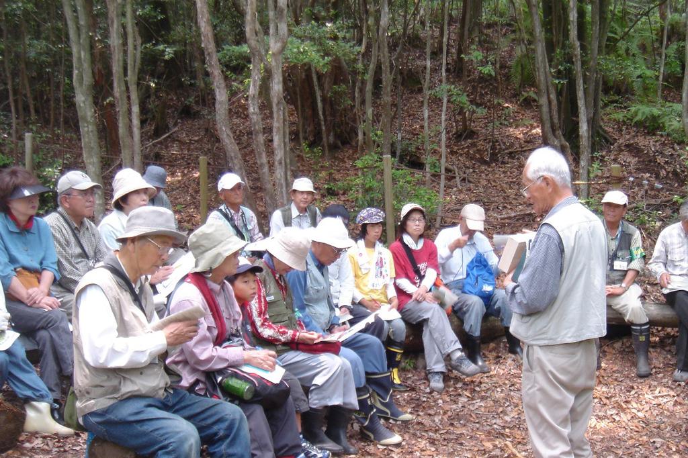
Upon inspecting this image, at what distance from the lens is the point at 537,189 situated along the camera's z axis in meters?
3.45

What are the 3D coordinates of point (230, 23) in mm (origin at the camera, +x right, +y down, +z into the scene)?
(-2556, -4635, 14258)

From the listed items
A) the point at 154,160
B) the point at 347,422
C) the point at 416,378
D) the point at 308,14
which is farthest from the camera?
the point at 154,160

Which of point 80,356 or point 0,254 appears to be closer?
point 80,356

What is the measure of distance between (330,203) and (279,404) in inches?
286

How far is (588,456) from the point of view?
11.8ft

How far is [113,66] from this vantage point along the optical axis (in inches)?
358

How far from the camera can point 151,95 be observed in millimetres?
15242

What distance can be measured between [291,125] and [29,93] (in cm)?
564

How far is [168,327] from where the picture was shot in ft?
10.1

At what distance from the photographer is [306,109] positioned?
44.2ft

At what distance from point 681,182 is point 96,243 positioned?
9.42 meters

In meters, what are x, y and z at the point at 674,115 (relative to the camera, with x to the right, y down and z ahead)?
(6.21, -2.12, 11.85)

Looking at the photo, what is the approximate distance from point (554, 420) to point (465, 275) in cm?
313

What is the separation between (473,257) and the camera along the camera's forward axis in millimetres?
6445

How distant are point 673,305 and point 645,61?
9.67m

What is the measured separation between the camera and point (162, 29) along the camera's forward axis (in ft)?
47.8

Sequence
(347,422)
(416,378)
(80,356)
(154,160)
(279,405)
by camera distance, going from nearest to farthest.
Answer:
1. (80,356)
2. (279,405)
3. (347,422)
4. (416,378)
5. (154,160)

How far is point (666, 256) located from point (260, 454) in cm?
475

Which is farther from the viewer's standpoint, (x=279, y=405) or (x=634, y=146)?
(x=634, y=146)

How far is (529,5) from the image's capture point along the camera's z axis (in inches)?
410

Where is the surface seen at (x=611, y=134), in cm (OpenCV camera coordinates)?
(528, -187, 1248)

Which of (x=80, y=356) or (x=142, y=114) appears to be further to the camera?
(x=142, y=114)
